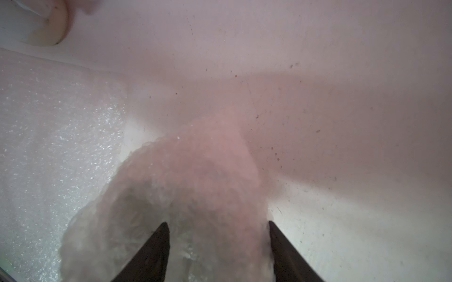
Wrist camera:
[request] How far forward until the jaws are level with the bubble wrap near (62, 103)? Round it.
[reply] Approx. 6 inches.
